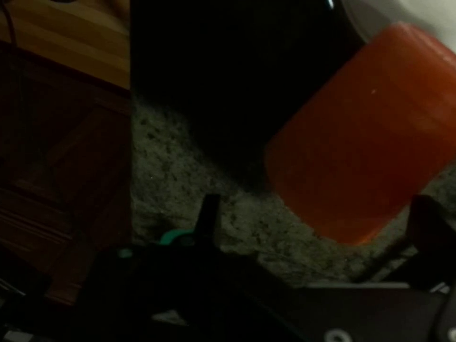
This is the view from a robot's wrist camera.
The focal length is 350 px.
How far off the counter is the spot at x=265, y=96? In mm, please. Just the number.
0
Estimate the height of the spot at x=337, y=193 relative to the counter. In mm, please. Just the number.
75
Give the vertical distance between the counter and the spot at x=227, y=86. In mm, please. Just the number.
0
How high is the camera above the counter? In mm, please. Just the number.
183
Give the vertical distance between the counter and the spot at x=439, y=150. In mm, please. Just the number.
63
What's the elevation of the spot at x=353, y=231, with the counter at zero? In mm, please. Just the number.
79
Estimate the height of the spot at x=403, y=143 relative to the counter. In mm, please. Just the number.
65
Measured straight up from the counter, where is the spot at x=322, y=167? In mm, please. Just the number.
70
